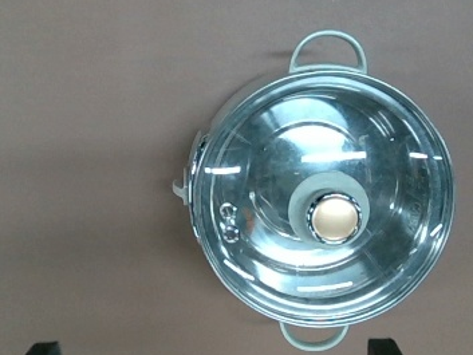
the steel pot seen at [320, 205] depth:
41.1 cm
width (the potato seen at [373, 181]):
Not found
